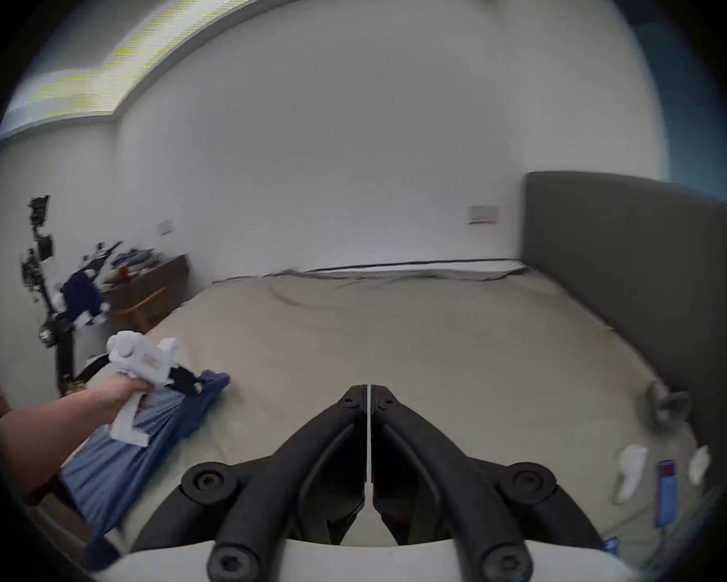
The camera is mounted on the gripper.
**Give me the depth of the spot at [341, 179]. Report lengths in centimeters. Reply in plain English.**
The spot at [341, 179] lies at roughly 109.2 cm from the camera.

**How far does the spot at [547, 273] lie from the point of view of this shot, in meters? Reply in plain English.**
The estimated depth of the spot at [547, 273] from the camera is 0.861 m.

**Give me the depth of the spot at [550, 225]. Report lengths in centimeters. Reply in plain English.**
The spot at [550, 225] lies at roughly 79.5 cm from the camera.

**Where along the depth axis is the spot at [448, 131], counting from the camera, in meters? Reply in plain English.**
The camera is separated from the spot at [448, 131] by 0.915 m.

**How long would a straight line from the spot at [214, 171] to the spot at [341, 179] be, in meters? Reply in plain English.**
Straight-line distance, the spot at [214, 171] to the spot at [341, 179]: 0.837 m.

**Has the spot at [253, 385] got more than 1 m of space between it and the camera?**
no

